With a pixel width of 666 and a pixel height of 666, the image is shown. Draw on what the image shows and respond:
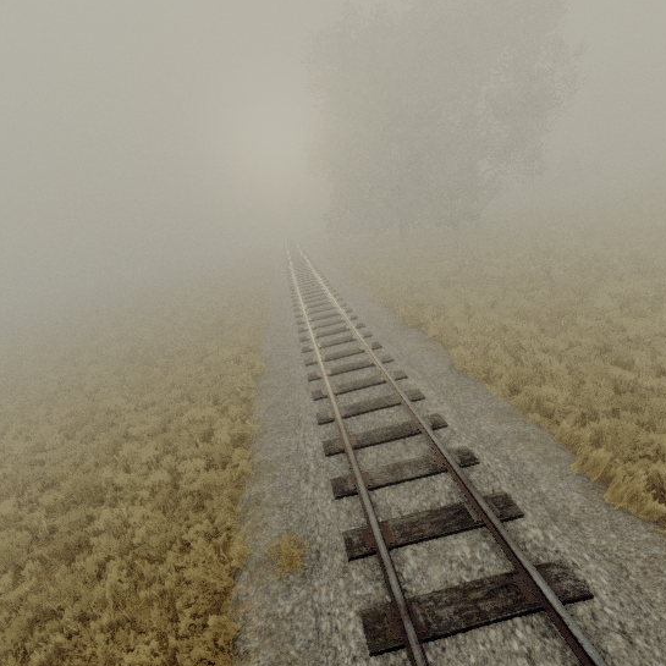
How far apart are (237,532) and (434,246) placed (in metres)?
26.1

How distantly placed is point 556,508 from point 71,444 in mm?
12238

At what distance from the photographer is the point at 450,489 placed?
6.20 m

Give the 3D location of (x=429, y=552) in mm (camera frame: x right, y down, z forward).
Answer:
(1270, 2936, 5186)

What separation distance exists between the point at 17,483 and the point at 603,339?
1557cm

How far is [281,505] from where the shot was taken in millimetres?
6745

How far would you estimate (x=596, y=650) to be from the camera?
3662mm

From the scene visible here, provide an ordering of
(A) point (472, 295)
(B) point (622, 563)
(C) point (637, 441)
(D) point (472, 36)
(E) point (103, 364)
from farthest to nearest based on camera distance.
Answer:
(D) point (472, 36) > (E) point (103, 364) > (A) point (472, 295) > (C) point (637, 441) > (B) point (622, 563)

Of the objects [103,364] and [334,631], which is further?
[103,364]

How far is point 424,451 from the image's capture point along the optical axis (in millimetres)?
7205

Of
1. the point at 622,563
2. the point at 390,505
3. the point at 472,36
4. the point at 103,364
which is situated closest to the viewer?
the point at 622,563

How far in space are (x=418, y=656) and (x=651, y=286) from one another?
582 inches

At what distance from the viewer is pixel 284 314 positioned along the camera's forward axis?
1965cm

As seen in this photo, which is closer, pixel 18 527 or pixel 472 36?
pixel 18 527

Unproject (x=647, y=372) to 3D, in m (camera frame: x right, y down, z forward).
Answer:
(6.87, 0.89, 9.01)

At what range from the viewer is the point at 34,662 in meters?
5.05

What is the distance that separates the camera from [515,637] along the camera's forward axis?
4.08 m

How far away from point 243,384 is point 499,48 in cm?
3026

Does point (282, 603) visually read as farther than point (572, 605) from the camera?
Yes

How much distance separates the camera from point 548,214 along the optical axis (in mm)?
32967

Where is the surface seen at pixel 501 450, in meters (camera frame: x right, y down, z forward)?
(2.98, 2.11, 7.09)
